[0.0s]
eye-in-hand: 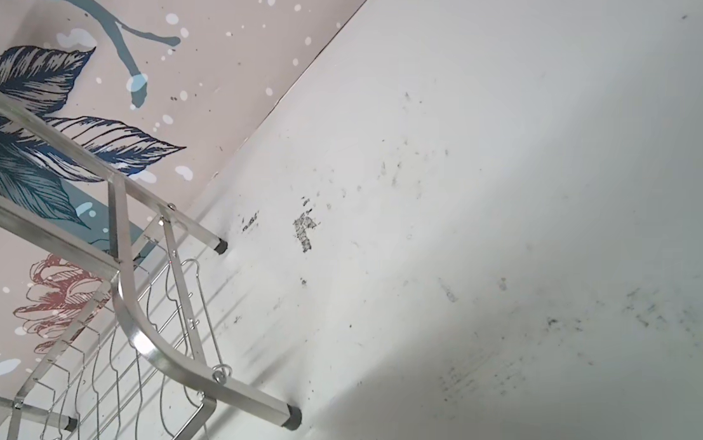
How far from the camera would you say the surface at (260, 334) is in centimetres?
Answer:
approximately 37.8 centimetres
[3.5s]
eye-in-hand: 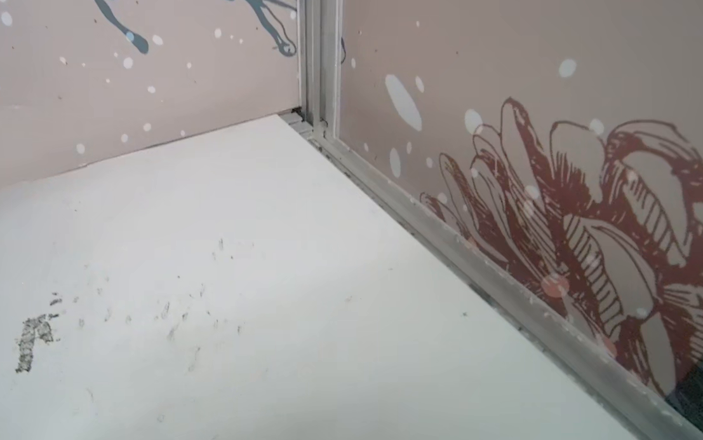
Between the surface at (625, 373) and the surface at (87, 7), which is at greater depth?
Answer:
the surface at (87, 7)
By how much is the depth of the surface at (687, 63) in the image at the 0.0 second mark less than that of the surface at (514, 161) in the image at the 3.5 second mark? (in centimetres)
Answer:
5.6 centimetres
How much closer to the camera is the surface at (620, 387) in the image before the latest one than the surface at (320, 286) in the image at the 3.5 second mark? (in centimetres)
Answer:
7.3 centimetres
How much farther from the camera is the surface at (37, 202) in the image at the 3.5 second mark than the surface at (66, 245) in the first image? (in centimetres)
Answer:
12.7 centimetres
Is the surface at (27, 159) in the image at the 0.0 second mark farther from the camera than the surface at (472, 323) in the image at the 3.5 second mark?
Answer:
yes
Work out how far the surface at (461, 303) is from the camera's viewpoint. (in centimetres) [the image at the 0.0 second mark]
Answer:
approximately 29.4 centimetres
